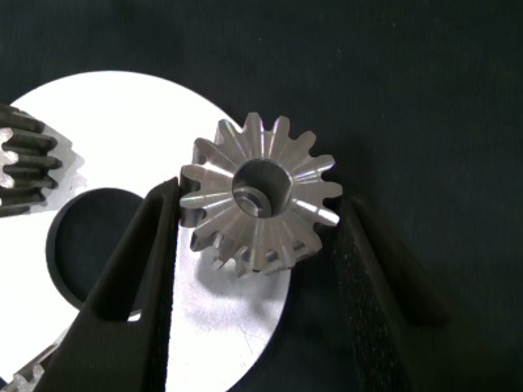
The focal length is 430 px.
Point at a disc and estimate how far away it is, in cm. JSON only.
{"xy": [126, 121], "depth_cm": 15.9}
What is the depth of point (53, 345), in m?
0.161
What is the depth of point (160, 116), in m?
0.159
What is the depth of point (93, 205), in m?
0.169
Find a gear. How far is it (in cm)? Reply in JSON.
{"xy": [239, 199], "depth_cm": 12.1}
